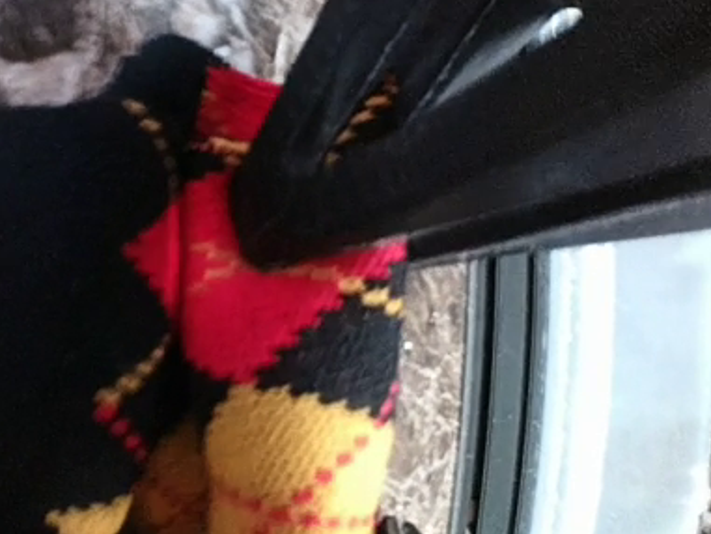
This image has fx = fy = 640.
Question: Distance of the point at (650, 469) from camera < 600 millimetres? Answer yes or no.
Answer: yes

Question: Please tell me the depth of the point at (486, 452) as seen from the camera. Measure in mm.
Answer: ~191 millimetres

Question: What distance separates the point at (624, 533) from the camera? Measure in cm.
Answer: ~31.9 centimetres

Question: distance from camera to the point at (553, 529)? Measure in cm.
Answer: ~22.9 centimetres

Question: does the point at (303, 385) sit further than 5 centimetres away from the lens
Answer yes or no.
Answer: yes

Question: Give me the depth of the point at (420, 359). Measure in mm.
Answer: ~162 millimetres

